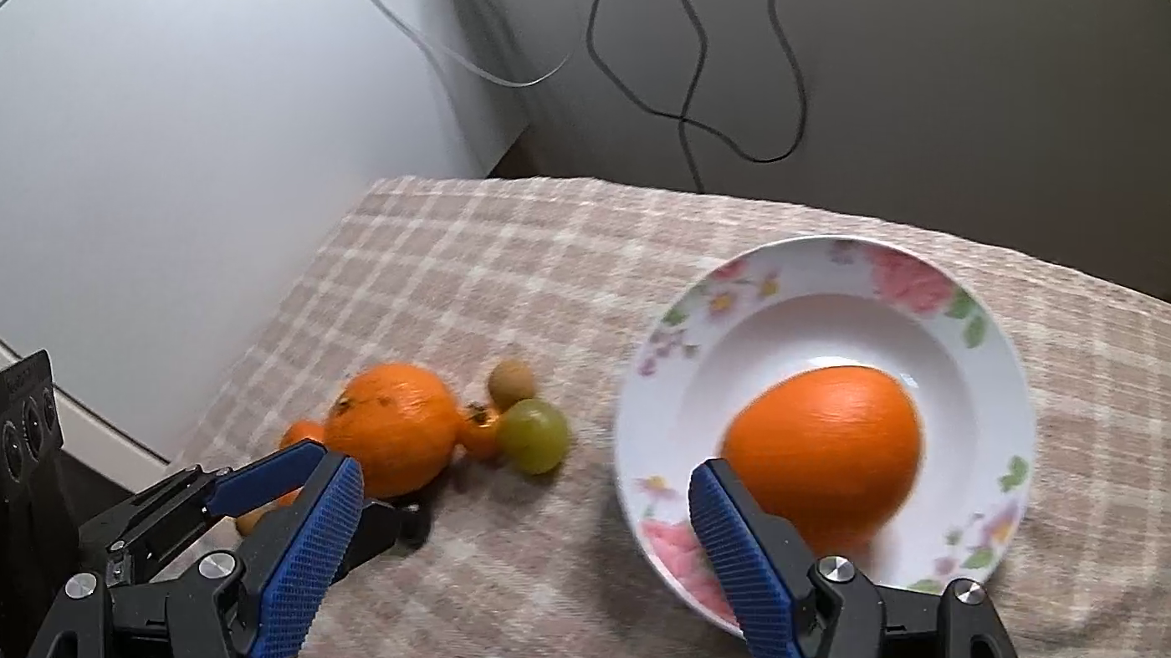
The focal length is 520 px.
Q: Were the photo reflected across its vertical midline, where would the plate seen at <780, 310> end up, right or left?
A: left
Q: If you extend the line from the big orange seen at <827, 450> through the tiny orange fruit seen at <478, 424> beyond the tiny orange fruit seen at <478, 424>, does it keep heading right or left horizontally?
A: left
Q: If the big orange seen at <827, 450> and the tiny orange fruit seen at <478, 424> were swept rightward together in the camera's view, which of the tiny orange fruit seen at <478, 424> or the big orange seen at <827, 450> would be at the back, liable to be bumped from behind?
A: the tiny orange fruit
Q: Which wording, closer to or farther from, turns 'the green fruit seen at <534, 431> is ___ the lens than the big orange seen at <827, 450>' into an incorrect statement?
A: closer to
